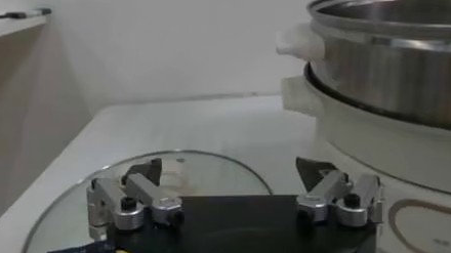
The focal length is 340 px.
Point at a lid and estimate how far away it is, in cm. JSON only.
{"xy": [199, 172], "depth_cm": 46.0}
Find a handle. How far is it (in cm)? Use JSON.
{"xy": [301, 43], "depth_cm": 31.5}
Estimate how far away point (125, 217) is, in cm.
15.2
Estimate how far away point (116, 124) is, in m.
0.65
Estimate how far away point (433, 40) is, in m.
0.22
